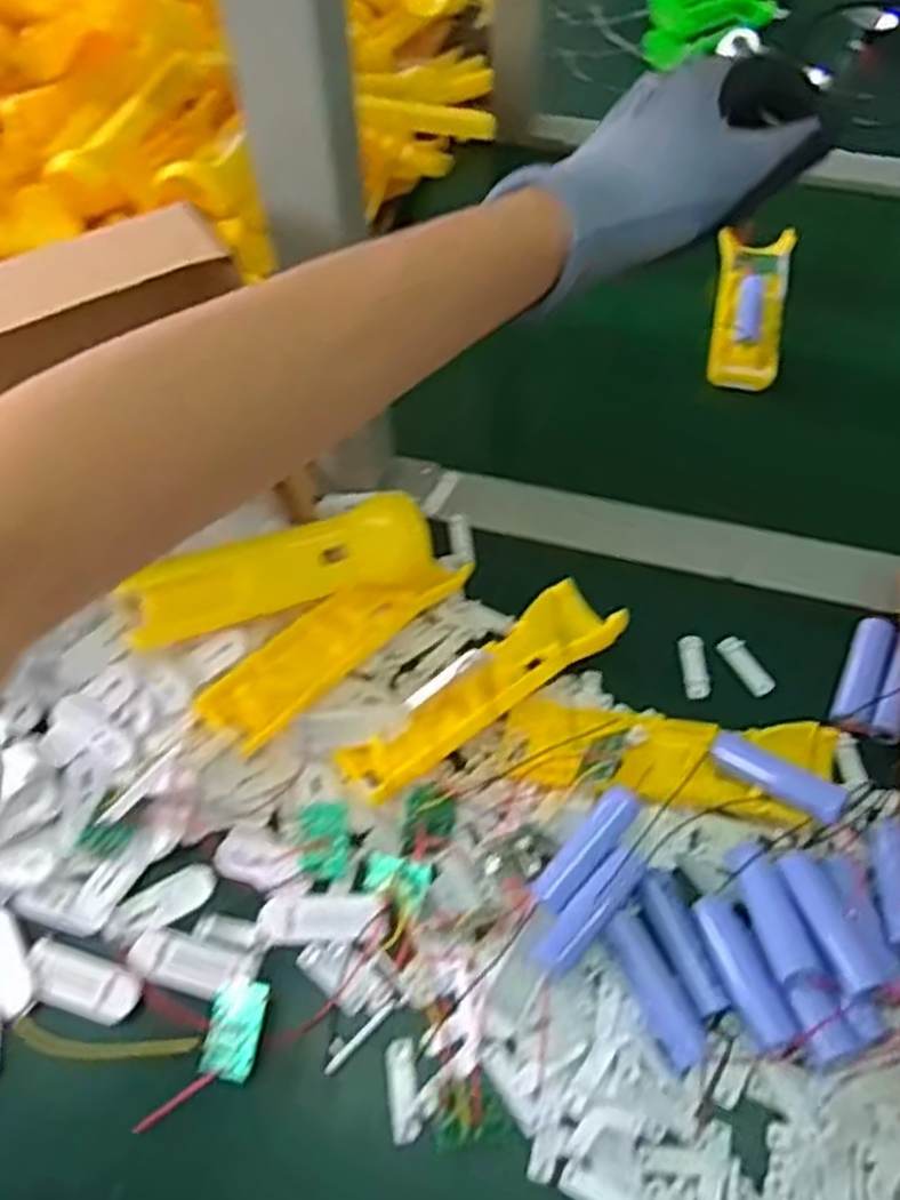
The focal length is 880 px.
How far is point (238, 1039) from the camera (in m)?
0.39
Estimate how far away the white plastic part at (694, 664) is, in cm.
49.8
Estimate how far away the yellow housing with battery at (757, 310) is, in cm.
65.2
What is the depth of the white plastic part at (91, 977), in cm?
40.8
